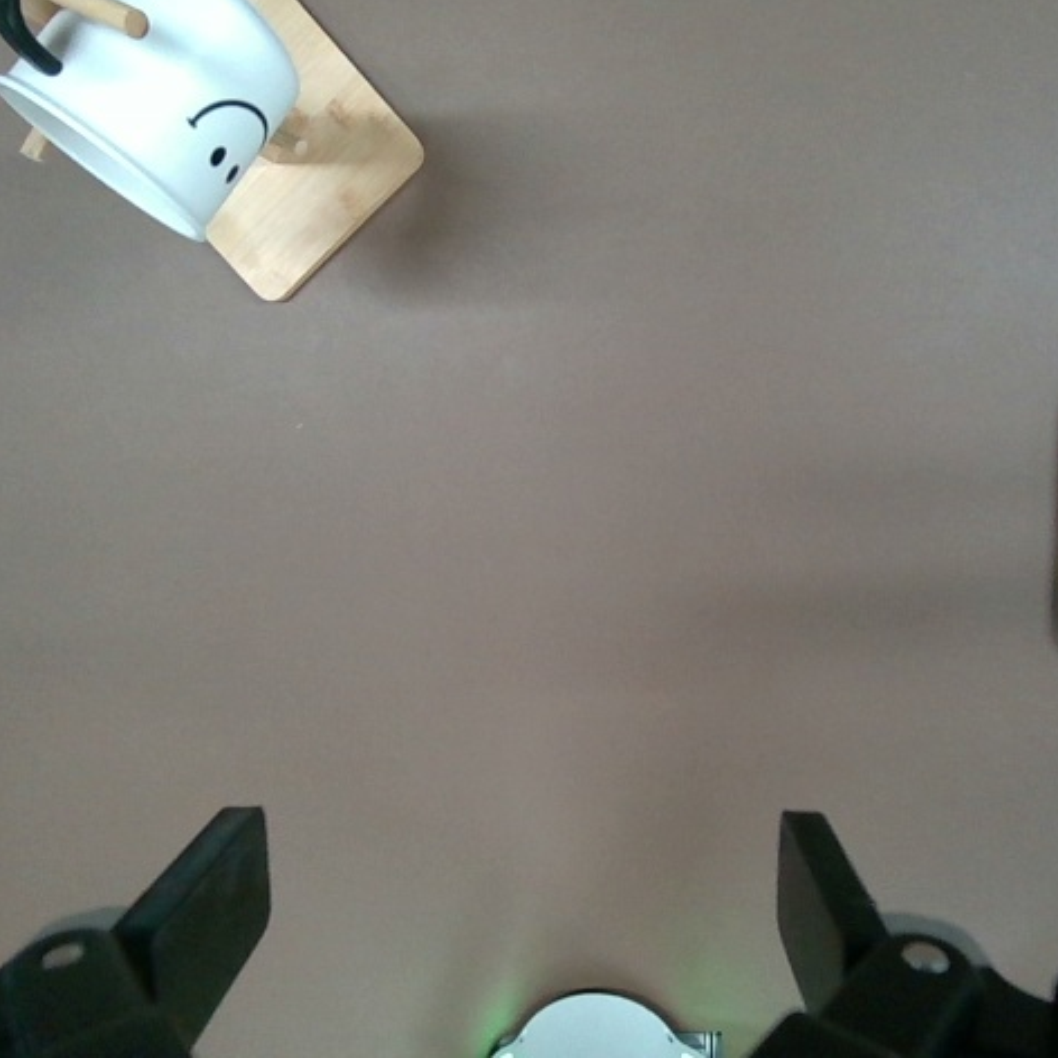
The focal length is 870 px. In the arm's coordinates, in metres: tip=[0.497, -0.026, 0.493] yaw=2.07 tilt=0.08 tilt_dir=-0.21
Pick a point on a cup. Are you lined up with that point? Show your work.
Cup: pixel (171, 110)
Going straight down, the gripper lands at: (599, 513)
Error right in the picture ≈ -0.152 m
Error up in the picture ≈ 0.199 m
Picture right, in the arm's axes = (cos(yaw), sin(yaw)) = (cos(2.07), sin(2.07)) = (-0.479, 0.878)
Picture up, in the arm's axes = (-sin(yaw), cos(yaw)) = (-0.878, -0.479)
Move = error right × picture right + error up × picture up = -0.152 × (-0.479, 0.878) + 0.199 × (-0.878, -0.479) = (-0.102, -0.229) m
Goal = tip + move = (0.497, -0.026) + (-0.102, -0.229) = (0.395, -0.255) m
Length of the move = √((-0.102)² + (-0.229)²) = 0.251 m
Lined up (within 0.02 m)? 0.251 ≥ 0.02, so no
